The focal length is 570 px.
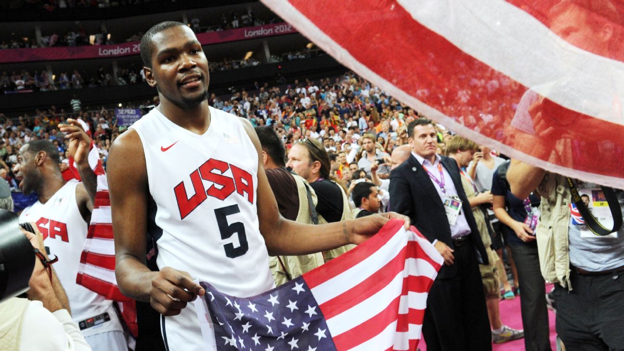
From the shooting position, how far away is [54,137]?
21.6m

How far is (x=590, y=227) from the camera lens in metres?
2.79

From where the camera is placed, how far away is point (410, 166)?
4414 millimetres

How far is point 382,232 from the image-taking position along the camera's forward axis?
2.20m

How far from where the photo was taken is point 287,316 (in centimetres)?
211

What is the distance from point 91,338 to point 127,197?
172 cm

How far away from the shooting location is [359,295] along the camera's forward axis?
226 cm

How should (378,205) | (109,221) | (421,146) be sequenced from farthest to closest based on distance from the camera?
(378,205) > (421,146) > (109,221)

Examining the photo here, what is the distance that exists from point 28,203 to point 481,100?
177 inches

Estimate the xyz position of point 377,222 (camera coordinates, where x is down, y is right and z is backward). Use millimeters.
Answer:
(176, 246, -2164)

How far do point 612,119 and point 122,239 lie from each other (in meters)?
1.55

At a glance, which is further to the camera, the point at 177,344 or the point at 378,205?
the point at 378,205

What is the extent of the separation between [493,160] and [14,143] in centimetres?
1921

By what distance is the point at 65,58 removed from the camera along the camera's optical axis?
30203 mm

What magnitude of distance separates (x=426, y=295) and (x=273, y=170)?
1.72 m

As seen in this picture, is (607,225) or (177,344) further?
(607,225)

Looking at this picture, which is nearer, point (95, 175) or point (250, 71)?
point (95, 175)

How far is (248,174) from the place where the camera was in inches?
85.7

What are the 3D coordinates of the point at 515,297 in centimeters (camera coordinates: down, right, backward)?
(143, 238, -671)

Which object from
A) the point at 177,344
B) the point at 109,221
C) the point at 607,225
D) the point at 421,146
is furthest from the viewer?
the point at 421,146

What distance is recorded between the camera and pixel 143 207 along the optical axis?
201 cm

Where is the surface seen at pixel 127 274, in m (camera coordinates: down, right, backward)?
(0.33, -0.61, -1.90)

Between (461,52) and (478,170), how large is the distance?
17.0ft
